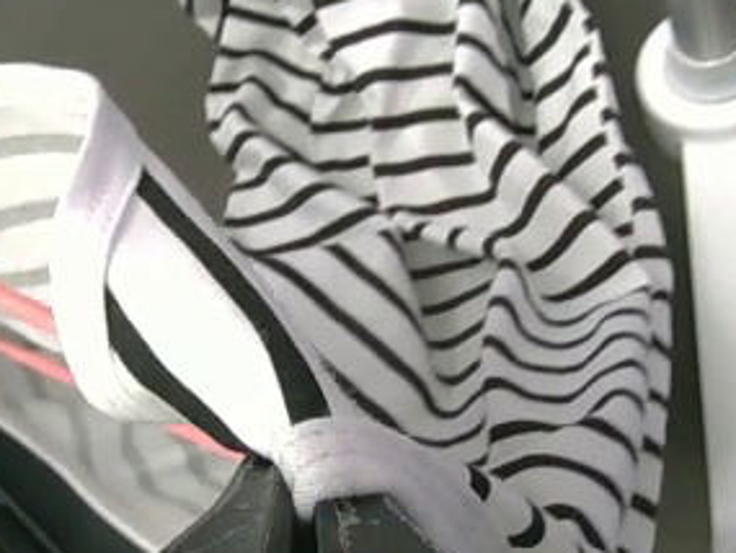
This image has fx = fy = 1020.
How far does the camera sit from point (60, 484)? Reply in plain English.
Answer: From where the picture was taken, point (60, 484) is about 469 millimeters away.
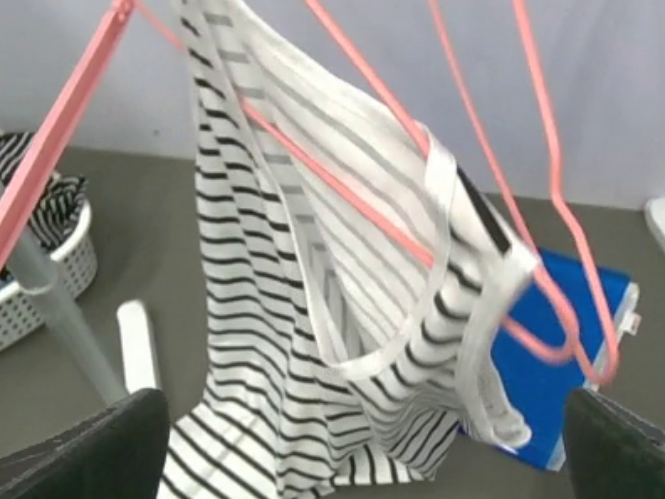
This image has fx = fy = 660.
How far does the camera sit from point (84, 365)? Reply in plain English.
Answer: From where the picture was taken, point (84, 365) is about 485 millimeters away.
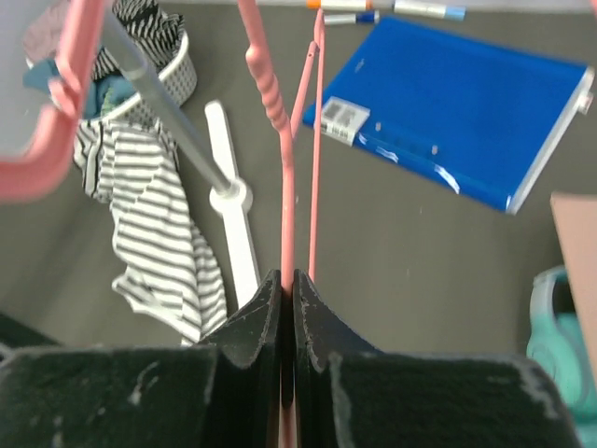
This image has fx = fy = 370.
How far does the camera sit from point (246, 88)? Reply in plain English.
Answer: From where the picture was taken, point (246, 88) is about 639 millimeters away.
